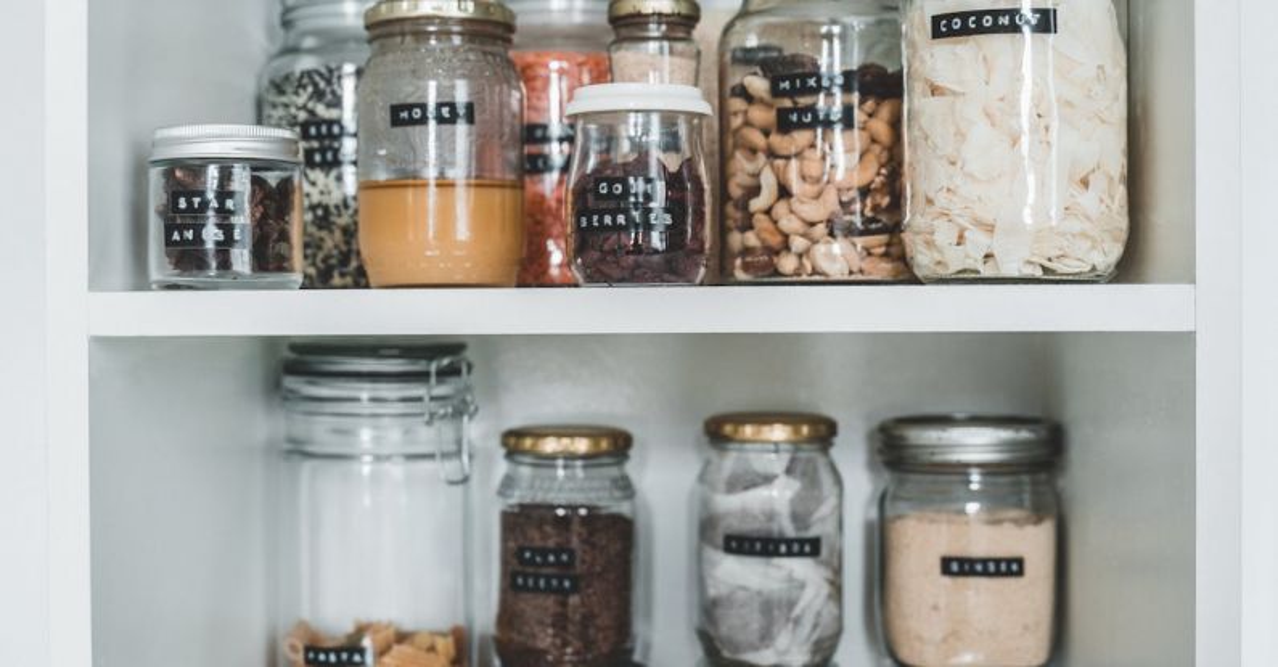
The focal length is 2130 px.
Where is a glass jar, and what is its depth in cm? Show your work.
Pixel: (639, 185)
Endpoints: (635, 84), (642, 283)
Size in pixels = sqrt((642 - 635)^2 + (283 - 84)^2) = 199 px
True size ≈ 8.8 cm
Distance = focal length * true size / size in pixels = 2130 * 8.8 / 199 = 94.2 cm
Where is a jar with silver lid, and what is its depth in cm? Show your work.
Pixel: (225, 208)
Endpoints: (221, 126), (230, 288)
Size in pixels = sqrt((230 - 221)^2 + (288 - 126)^2) = 162 px
True size ≈ 7.3 cm
Distance = focal length * true size / size in pixels = 2130 * 7.3 / 162 = 96.0 cm
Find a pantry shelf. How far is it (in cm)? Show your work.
Pixel: (627, 309)
Endpoints: (89, 317), (1190, 309)
Size in pixels = sqrt((1190 - 89)^2 + (317 - 309)^2) = 1101 px
True size ≈ 47.0 cm
Distance = focal length * true size / size in pixels = 2130 * 47.0 / 1101 = 90.9 cm
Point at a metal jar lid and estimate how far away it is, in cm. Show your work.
Pixel: (970, 442)
Endpoints: (880, 442), (1061, 442)
Size in pixels = 1061 - 880 = 181 px
True size ≈ 9.0 cm
Distance = focal length * true size / size in pixels = 2130 * 9.0 / 181 = 105.9 cm
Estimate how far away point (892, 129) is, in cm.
97.8
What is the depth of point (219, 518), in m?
1.046
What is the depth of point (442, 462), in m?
1.080
